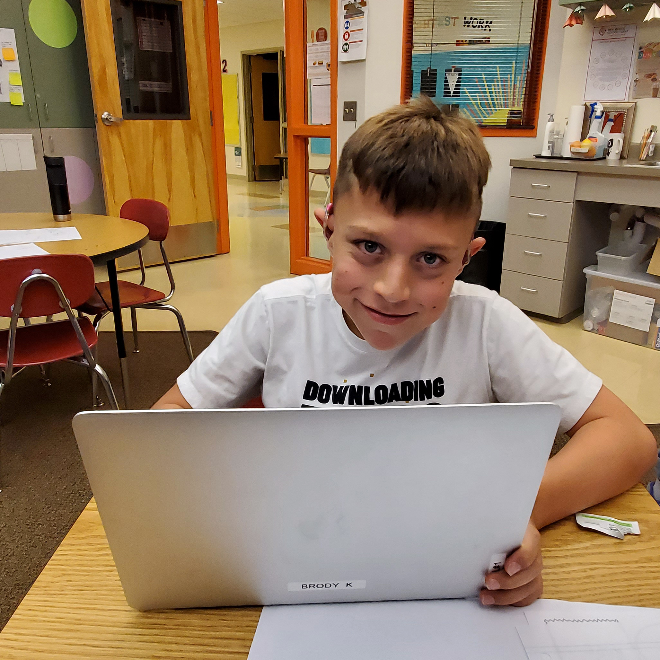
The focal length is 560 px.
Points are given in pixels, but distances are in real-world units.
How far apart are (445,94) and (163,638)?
12.6ft

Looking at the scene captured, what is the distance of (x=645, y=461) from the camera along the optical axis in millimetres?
717

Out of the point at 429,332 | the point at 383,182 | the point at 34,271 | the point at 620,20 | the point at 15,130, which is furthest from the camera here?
the point at 15,130

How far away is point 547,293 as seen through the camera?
3.21 metres

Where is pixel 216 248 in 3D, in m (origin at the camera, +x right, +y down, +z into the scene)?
(-0.97, -0.70, 4.82)

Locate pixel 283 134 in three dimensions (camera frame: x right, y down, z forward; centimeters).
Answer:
(-91, -384, 1104)

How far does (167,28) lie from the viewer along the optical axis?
4.13 meters

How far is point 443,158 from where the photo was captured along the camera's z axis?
0.67 meters

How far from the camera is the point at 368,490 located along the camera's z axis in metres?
0.43

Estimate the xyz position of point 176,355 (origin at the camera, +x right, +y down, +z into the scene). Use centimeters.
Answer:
(-76, 13, 280)

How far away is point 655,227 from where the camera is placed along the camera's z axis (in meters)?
3.20

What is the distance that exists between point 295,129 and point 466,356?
3.66m

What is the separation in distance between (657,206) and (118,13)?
3582mm

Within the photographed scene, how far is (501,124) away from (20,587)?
139 inches

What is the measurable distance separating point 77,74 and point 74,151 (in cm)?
53

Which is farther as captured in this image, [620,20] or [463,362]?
[620,20]

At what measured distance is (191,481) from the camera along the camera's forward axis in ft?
1.36

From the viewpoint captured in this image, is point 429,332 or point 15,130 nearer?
point 429,332

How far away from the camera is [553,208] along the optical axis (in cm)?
307

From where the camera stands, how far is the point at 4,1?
11.8ft

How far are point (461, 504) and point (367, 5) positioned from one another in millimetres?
3839

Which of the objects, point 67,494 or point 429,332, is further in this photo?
point 67,494

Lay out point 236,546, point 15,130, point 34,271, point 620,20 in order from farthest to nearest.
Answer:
point 15,130
point 620,20
point 34,271
point 236,546
